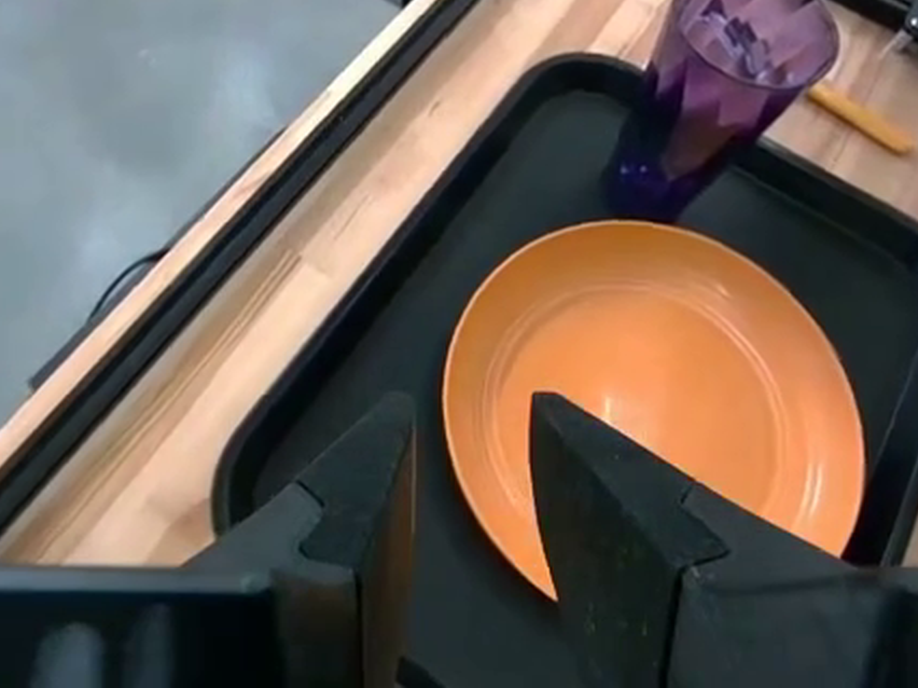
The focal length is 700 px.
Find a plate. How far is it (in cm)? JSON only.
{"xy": [623, 318], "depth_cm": 46.5}
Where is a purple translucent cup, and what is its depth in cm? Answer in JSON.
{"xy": [744, 52], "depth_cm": 39.7}
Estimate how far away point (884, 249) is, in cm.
50.5
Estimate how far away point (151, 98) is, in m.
1.55
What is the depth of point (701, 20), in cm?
39.7
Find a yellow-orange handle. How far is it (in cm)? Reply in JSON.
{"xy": [873, 126], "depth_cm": 55.2}
